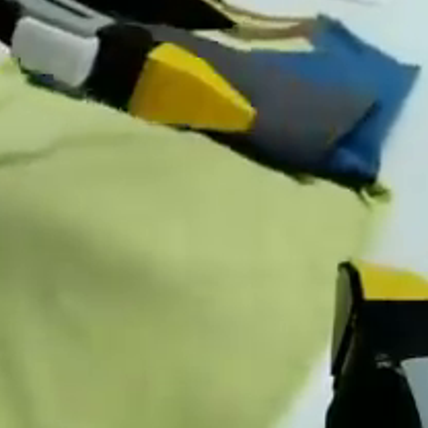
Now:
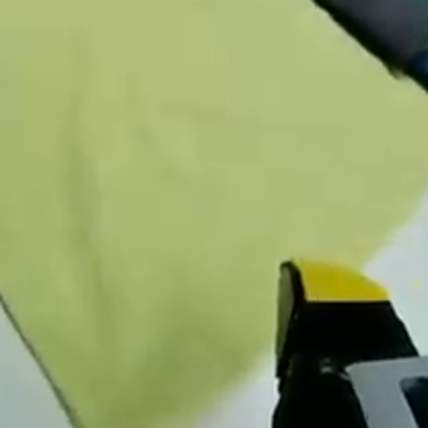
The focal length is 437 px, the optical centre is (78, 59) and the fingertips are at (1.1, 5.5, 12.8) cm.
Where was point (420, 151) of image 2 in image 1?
[341, 247]
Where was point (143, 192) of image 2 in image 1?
[74, 376]
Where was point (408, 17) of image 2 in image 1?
[309, 118]
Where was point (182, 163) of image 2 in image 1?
[107, 340]
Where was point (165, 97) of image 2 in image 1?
[80, 279]
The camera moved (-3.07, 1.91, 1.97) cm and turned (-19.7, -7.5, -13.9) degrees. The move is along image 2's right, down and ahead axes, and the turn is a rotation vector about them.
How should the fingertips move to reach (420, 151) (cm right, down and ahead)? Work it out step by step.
In image 1: (341, 247)
Lens distortion: too large to triangulate
Depth by eye ≈ 16.2 cm
Right of the camera ≈ 16.8 cm
Down from the camera ≈ 4.5 cm
From the fingertips = (right, down, depth) - fingertips = (16.8, 4.5, 16.2) - (1.1, 5.5, 12.8) = (15.7, -1.0, 3.4) cm
Would closing now pinch that exact spot? no
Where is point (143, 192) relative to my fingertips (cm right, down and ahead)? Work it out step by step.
In image 1: (74, 376)
Lens distortion: too large to triangulate
Depth by eye ≈ 17.1 cm
Right of the camera ≈ 2.6 cm
Down from the camera ≈ 5.4 cm
From the fingertips = (right, down, depth) - fingertips = (2.6, 5.4, 17.1) - (1.1, 5.5, 12.8) = (1.5, -0.1, 4.3) cm
Would closing now pinch that exact spot? no
